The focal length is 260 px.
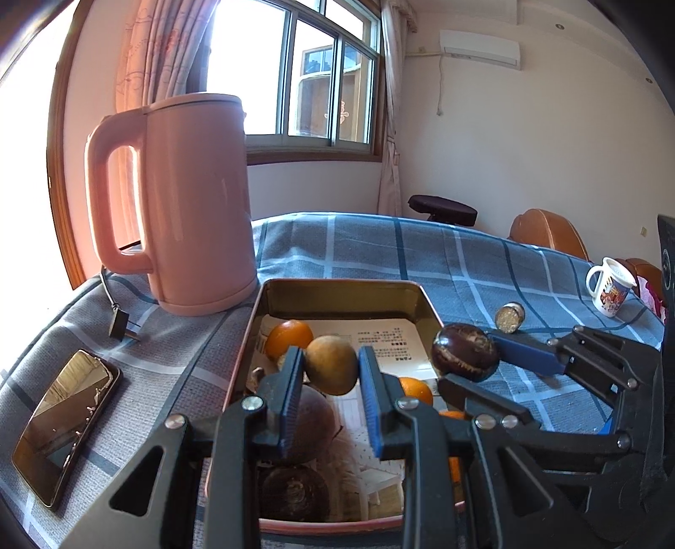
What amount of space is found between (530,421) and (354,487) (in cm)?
10.5

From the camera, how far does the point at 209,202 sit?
0.742 ft

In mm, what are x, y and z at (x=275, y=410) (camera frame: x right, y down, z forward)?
(-17, 39, 74)

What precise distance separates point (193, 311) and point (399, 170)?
2.542 m

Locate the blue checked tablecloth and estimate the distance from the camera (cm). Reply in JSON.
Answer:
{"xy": [422, 254], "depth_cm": 36.5}

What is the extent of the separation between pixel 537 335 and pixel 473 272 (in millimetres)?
144

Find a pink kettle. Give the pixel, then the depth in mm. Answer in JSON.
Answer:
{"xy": [190, 203], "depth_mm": 213}

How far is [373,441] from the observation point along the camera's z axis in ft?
0.236

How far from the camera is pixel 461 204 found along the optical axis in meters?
1.972

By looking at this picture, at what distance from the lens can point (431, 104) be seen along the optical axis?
1.862 meters

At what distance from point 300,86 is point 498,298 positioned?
62.41 inches

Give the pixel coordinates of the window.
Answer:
[295,76]

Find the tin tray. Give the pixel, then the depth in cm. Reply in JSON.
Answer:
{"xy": [338, 289], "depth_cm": 24.4}

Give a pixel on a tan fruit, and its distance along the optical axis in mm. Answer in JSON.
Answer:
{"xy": [331, 365], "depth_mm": 109}

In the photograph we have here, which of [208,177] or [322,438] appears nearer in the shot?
[322,438]

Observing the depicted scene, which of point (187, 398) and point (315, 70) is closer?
point (187, 398)

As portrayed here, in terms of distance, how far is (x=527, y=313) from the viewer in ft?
0.948

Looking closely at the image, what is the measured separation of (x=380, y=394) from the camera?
8.3 centimetres

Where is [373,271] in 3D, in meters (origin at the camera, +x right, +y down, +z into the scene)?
(0.059, -0.023, 0.343)

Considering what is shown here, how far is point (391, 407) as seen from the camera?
76 millimetres

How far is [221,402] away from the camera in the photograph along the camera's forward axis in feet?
0.534

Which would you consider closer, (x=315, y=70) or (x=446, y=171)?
(x=315, y=70)
